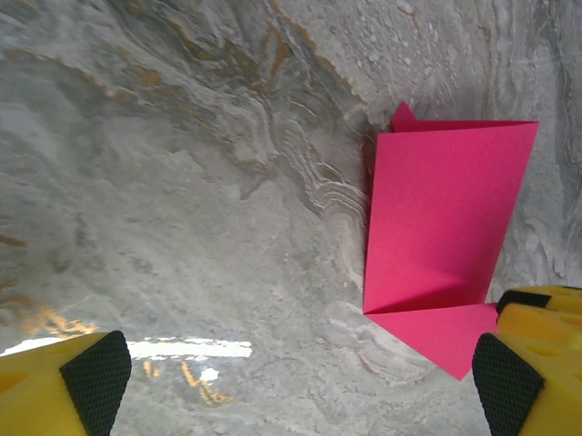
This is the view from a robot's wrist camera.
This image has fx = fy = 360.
### After a 200 millimeters push forward along its pointing axis, is the end effector still shy of the paper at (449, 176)? (Y/N)
N

### What left-right and up-down translation of the end effector aligns it with the paper, leaving depth alone (mm)? Digits only. Count left and up as positive.
-73, 15

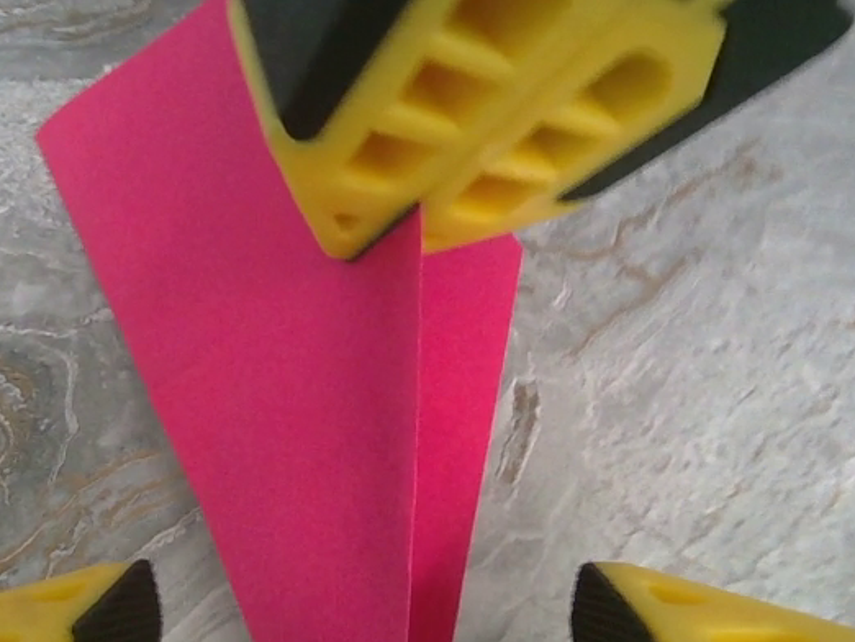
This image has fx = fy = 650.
### After a 130 millimeters push forward along its pointing axis, is the end effector still shy of the pink paper at (195, 251)? (Y/N)
N

### What left-right and up-down translation of the end effector aligns it with the pink paper at (195, 251), leaving depth alone (mm)? Digits only. Positive means left and up.
38, 31

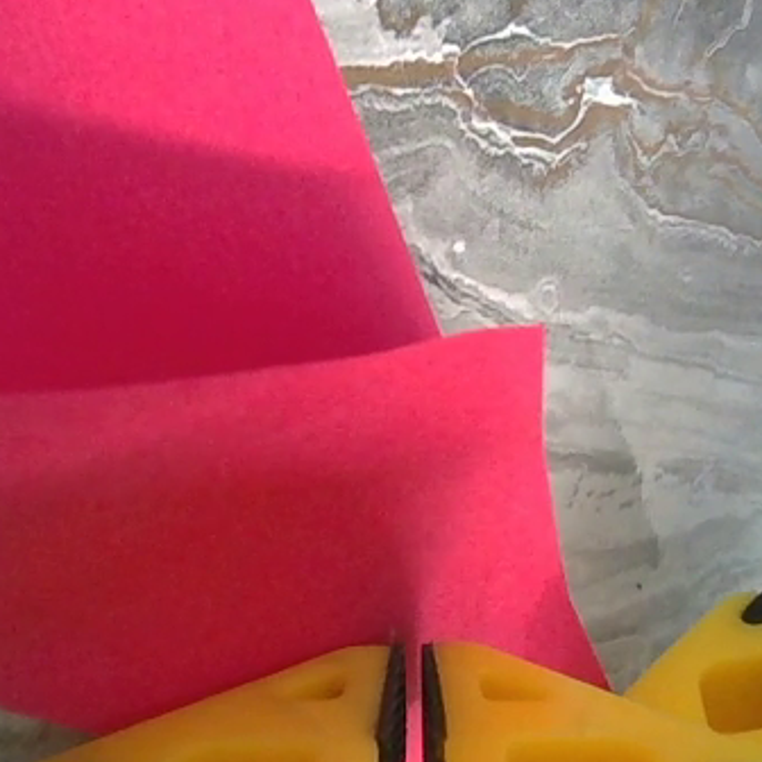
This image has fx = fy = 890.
### What left-right and up-down translation of the end effector aligns it with the paper at (73, 413), leaving depth alone (mm)? Digits only. Use signs: + is left and up.
25, 40

